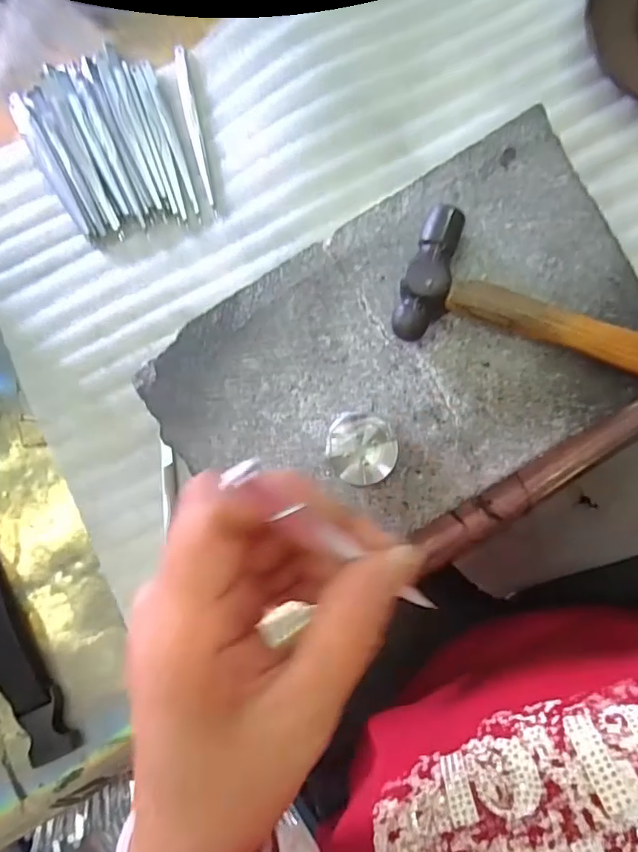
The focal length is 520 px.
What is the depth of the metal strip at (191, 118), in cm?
32.9
